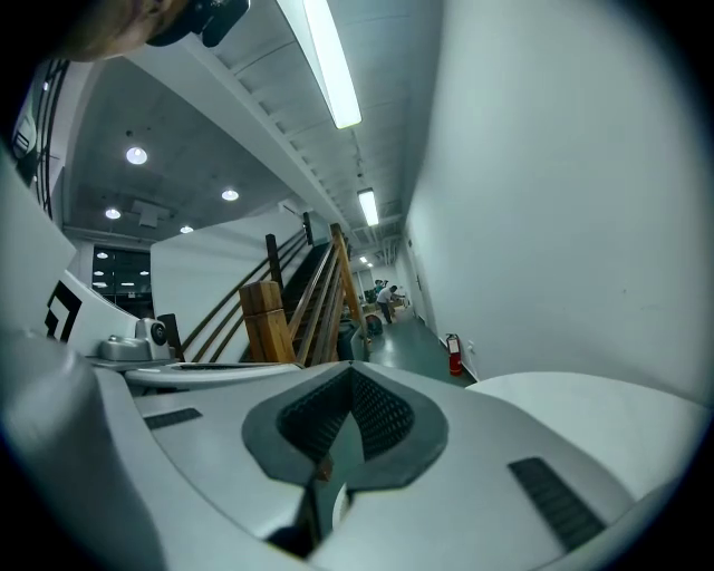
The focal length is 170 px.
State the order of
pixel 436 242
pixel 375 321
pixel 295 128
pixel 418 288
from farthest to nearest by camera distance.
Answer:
1. pixel 375 321
2. pixel 418 288
3. pixel 436 242
4. pixel 295 128

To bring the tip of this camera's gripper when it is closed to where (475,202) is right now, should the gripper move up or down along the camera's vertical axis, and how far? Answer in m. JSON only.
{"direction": "up", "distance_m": 0.513}

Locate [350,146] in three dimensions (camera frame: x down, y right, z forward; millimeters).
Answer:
(-1429, -38, 1523)

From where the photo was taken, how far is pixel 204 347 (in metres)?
1.491

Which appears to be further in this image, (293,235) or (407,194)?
(293,235)

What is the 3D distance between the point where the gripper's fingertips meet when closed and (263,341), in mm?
830

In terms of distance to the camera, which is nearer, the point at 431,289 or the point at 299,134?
the point at 299,134

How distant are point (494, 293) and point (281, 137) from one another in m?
2.004

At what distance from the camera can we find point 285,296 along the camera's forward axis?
122.27 inches

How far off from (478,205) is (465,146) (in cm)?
34.4

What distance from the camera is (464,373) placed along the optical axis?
59.01 inches

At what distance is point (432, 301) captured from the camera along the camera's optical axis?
2.664m

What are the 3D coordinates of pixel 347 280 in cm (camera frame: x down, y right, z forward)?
(0.0, -12.0, 289.6)

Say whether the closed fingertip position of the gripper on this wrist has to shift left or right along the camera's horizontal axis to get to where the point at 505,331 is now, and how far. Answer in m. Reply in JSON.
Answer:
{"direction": "right", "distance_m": 0.903}

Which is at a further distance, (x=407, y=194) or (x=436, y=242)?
(x=407, y=194)

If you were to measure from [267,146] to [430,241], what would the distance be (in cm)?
198.5

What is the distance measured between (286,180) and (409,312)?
190.77 inches

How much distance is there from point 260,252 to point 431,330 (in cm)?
375.0

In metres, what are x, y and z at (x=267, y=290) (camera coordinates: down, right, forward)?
(0.052, -0.445, 0.805)

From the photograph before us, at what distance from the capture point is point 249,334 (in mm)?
775

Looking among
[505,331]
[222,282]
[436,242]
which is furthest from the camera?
[222,282]

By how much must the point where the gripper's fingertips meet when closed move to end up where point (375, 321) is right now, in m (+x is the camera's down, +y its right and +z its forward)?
(0.974, 0.527, 3.987)

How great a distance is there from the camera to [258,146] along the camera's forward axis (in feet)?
3.393

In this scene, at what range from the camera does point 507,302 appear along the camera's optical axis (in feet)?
2.425

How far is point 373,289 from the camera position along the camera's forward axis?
17.563 feet

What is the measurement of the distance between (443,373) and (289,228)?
15.040 feet

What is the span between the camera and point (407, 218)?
2885 mm
